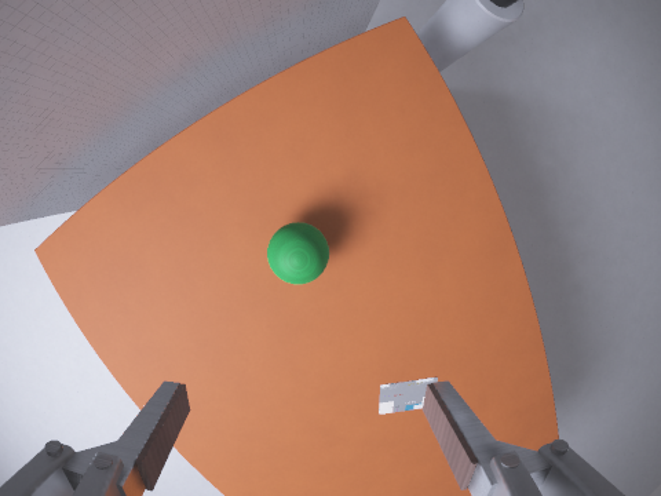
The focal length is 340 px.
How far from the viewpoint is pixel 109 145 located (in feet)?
1.238

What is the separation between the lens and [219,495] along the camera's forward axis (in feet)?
4.225

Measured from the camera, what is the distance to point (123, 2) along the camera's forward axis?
0.531 ft

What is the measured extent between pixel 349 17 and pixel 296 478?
715mm

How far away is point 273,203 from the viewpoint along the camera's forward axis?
38.7 cm

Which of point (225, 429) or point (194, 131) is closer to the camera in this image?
point (194, 131)

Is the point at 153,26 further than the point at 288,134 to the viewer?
No

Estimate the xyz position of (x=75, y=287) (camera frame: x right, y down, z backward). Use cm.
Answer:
(-35.1, 5.5, -38.1)

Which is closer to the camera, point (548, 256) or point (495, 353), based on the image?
point (495, 353)

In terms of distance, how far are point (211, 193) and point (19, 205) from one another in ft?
0.916

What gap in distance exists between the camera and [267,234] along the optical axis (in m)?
0.394

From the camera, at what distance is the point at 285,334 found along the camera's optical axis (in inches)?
16.54

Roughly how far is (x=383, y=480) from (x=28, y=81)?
0.692 metres

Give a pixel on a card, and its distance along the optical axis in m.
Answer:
(404, 396), 0.456 m

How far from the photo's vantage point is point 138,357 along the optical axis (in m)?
0.409

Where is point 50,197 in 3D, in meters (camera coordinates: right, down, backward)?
(-0.406, -0.074, -0.379)

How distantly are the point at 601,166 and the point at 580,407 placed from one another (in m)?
1.262

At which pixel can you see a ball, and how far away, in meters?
(298, 252), 0.334 meters

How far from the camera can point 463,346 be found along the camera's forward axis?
45.0 centimetres
